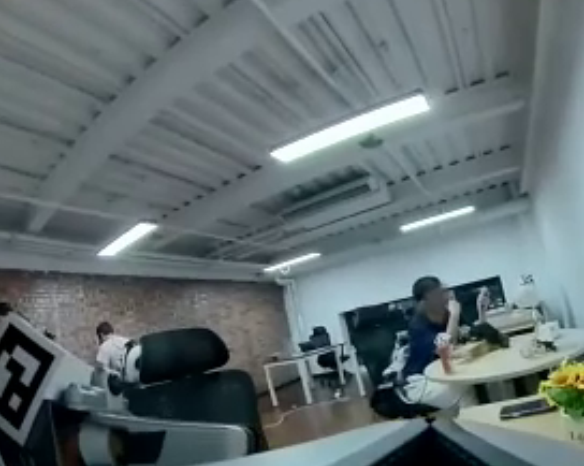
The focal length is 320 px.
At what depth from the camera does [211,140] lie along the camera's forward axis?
3.146 metres

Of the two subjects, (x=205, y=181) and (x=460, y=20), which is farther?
(x=205, y=181)

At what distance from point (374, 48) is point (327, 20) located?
44.3cm

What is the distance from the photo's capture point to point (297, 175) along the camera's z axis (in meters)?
3.392

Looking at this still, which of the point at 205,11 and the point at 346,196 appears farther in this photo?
the point at 346,196

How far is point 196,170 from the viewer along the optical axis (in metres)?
3.615

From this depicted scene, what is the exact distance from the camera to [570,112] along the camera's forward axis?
1540 mm

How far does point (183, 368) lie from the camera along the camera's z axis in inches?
46.69

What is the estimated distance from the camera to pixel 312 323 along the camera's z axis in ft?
17.179

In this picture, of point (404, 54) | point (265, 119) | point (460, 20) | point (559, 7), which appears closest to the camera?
point (559, 7)

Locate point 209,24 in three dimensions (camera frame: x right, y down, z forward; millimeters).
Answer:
(-556, -1181, 1851)

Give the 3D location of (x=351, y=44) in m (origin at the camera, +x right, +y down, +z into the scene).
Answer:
(0.331, -1.372, 2.205)

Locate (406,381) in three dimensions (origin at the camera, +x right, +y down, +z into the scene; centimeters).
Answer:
(71.8, 102.0, 197.0)

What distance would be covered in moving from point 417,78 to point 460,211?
7.236ft

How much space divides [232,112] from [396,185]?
2.433 metres

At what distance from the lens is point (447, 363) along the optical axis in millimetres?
1386

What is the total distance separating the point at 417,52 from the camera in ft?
7.366

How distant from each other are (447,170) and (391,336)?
2.568 meters

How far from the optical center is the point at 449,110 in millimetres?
2690

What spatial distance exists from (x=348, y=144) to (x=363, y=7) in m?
1.308

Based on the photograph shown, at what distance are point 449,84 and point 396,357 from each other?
8.022 ft

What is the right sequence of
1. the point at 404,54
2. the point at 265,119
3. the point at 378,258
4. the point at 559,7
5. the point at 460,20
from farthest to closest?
the point at 378,258 → the point at 265,119 → the point at 404,54 → the point at 460,20 → the point at 559,7
